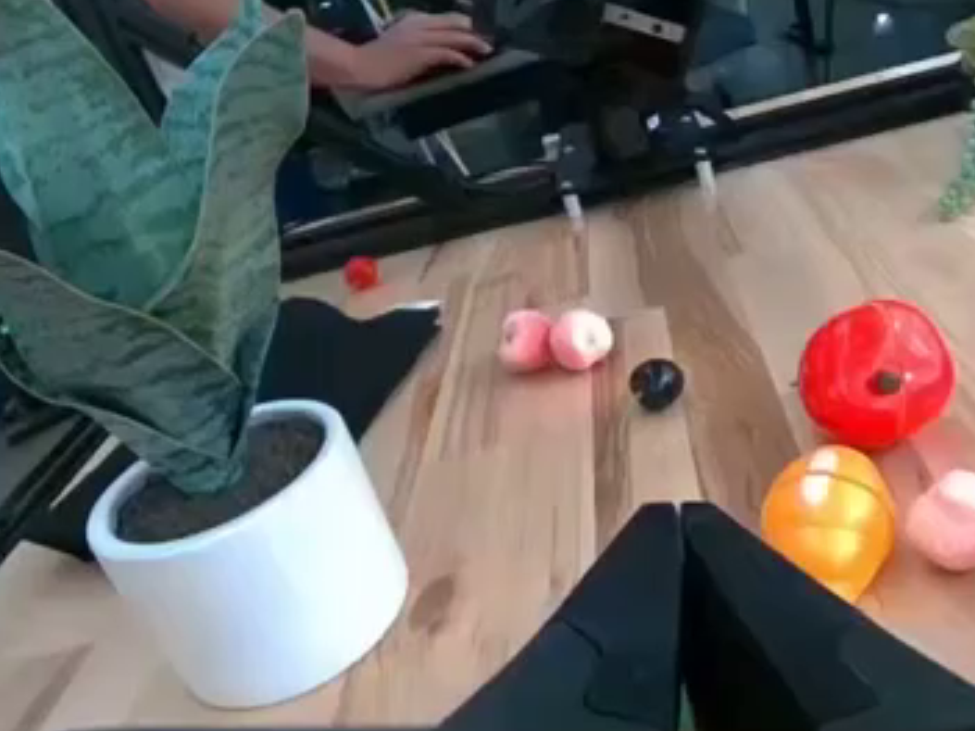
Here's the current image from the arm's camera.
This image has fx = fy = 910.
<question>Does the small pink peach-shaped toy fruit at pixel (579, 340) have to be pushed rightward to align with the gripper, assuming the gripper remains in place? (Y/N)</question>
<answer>Y</answer>
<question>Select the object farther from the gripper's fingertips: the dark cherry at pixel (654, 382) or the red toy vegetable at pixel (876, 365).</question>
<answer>the dark cherry</answer>
